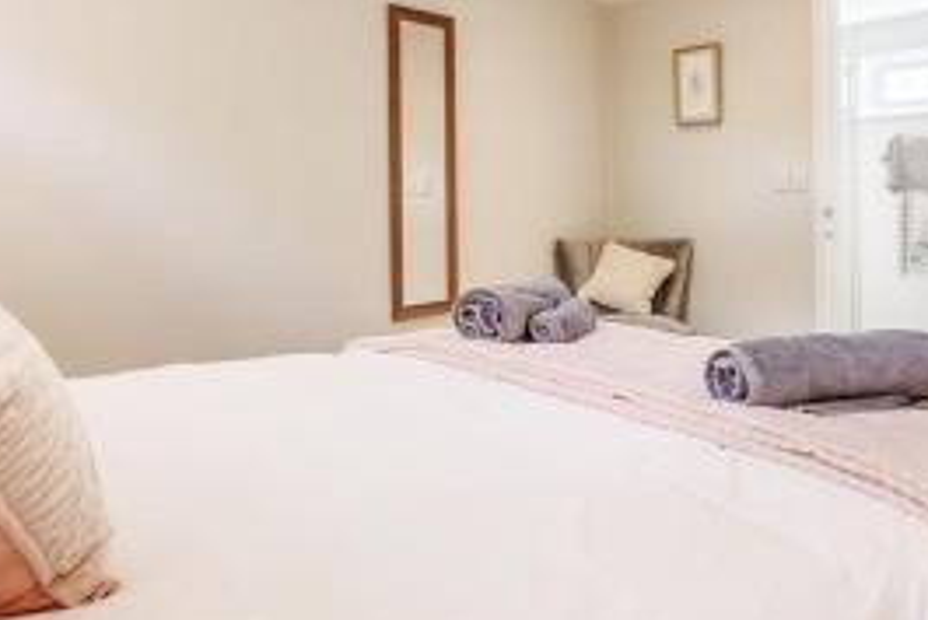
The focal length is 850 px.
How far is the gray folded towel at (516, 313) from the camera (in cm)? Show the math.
Edges: (452, 311), (571, 296)
Actual size ≈ 30.8 cm
Apparent size = √((571 - 452)² + (311 - 296)²) = 120 px
Distance = focal length × actual size / apparent size = 850 × 30.8 / 120 = 218.2 cm
